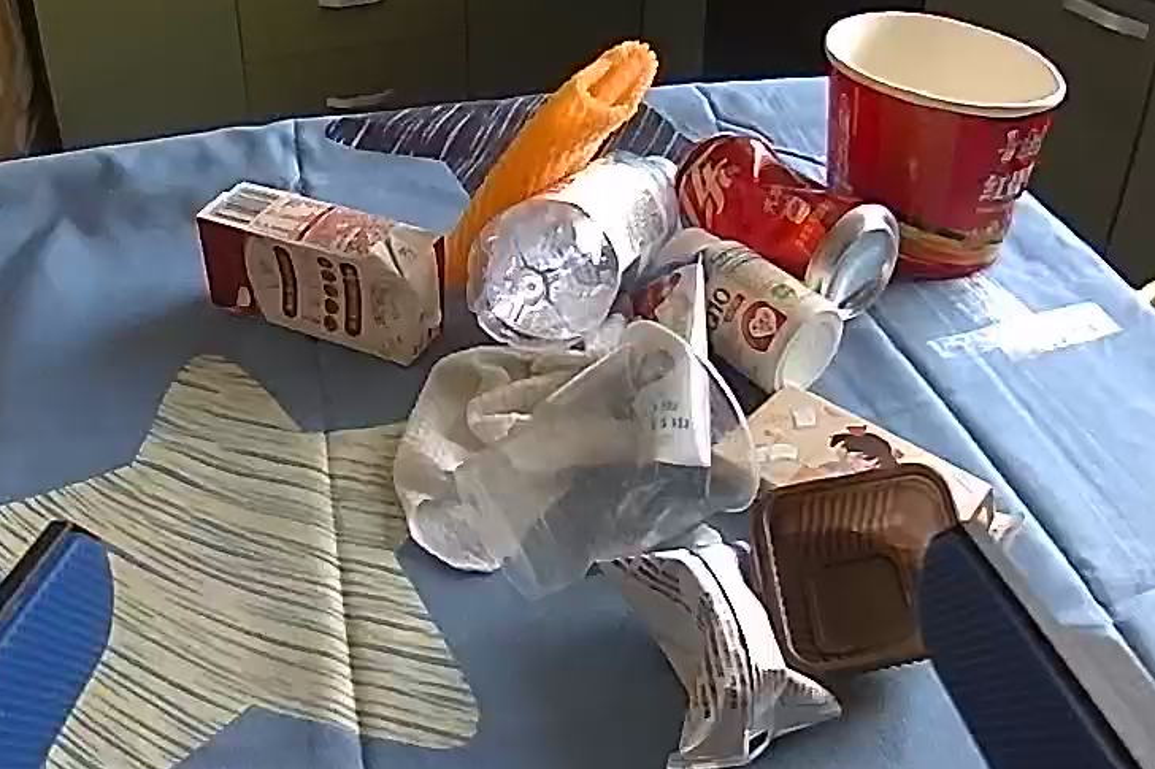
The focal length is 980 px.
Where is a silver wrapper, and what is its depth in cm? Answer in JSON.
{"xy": [721, 654], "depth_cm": 25.7}
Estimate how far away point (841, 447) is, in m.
0.360
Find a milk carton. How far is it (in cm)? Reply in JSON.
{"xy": [324, 273], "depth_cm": 42.7}
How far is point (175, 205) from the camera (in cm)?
53.9
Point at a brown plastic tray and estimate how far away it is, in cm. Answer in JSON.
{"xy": [848, 574], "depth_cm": 30.0}
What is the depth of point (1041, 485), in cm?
35.3
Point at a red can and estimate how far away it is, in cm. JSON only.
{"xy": [784, 218], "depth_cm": 43.7}
